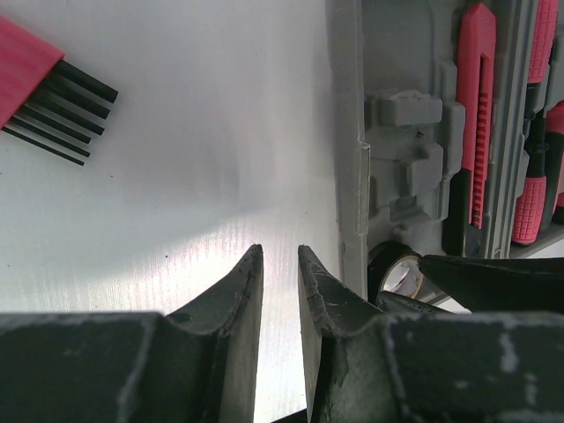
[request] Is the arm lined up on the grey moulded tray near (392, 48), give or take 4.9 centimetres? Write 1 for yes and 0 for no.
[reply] 0
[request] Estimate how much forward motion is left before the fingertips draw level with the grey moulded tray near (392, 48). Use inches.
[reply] About 4 inches.
